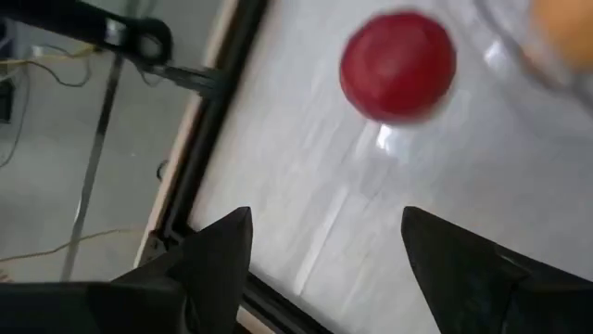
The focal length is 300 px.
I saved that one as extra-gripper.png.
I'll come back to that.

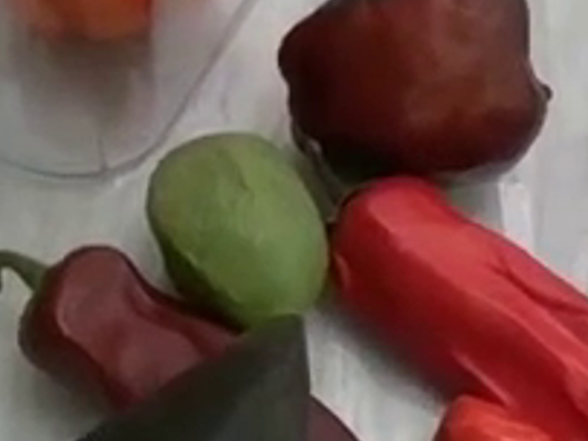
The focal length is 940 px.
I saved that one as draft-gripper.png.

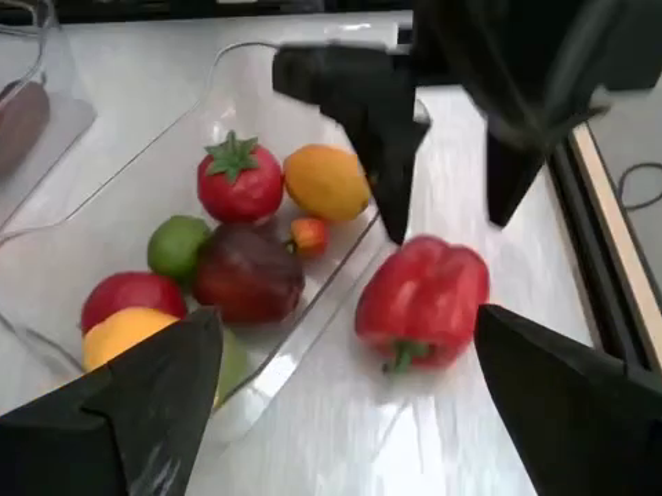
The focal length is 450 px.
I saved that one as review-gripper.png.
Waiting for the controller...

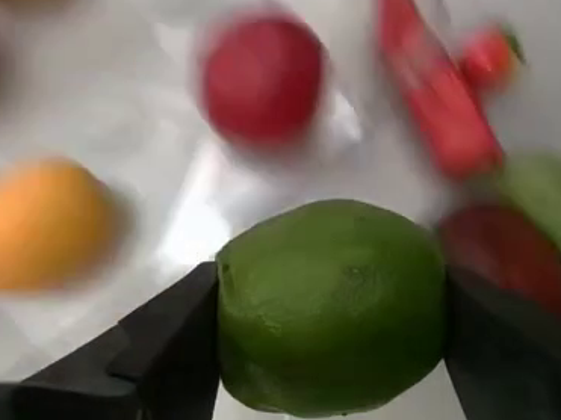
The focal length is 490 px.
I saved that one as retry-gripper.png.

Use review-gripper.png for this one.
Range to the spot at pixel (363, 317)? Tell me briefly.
0.275 m or so.
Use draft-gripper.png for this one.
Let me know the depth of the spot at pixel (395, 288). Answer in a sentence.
The camera is 0.244 m from the spot at pixel (395, 288).
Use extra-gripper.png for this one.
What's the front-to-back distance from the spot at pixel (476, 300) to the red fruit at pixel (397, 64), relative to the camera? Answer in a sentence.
My estimate is 0.100 m.
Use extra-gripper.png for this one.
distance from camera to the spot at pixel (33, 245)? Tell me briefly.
Close to 2.016 m.
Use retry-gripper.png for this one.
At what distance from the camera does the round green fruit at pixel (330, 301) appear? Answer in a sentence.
I'd say 0.082 m.
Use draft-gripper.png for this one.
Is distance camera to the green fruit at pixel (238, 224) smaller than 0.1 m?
No
